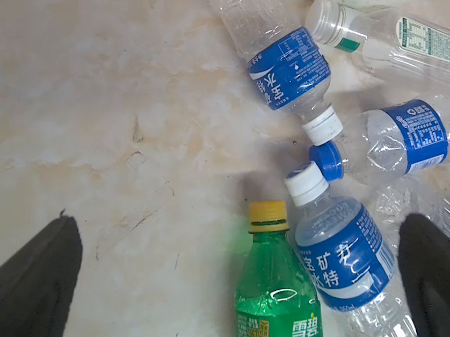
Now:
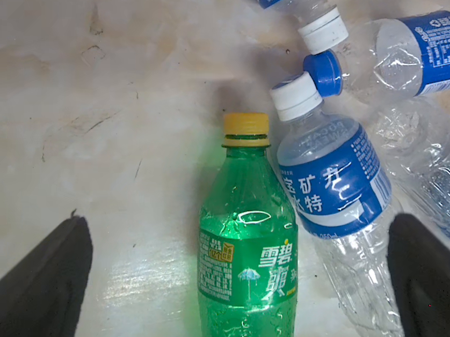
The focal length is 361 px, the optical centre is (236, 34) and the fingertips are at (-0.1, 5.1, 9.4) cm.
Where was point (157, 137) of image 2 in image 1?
[192, 229]
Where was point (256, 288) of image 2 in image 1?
out of view
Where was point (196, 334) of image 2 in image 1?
out of view
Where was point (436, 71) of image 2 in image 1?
[418, 152]
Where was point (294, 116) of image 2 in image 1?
[306, 201]
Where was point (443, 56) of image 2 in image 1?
[421, 139]
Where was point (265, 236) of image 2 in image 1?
[294, 312]
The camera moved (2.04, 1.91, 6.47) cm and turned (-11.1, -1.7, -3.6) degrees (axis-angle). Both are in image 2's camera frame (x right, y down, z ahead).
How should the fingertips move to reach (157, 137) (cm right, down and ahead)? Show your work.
Match in image 1: (192, 229)
Lens distortion: small
Corrected for the turn = (192, 229) rotated by (11.1, 1.7, 3.6) degrees = (197, 143)
Disparity in x = 197 - 157 = 40 px
Pixels from centre = 197 - 236 = -39 px
Depth = (focal length × move right - pixels from centre × move ahead) / disparity = (361 × 2.04 - (-39) × 6.47) / 40 = (736.44 - (-252.33)) / 40 = 988.77 / 40 = 24.7 cm
Right of the camera ≈ -5.4 cm
Down from the camera ≈ 6.6 cm
Offset = (right, down, depth) - fingertips = (-5.4, 6.6, 24.7) - (-0.1, 5.1, 9.4) = (-5.3, 1.5, 15.3) cm
If I closed now, would that point be between the fingertips? no
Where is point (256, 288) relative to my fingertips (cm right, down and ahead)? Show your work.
Match in image 1: out of view, so can't triangulate
Depth ≈ 19.4 cm
Right of the camera ≈ 1.1 cm
Down from the camera ≈ 12.8 cm
Offset = (right, down, depth) - fingertips = (1.1, 12.8, 19.4) - (-0.1, 5.1, 9.4) = (1.2, 7.7, 10.0) cm
If I closed now, would that point be between the fingertips? no
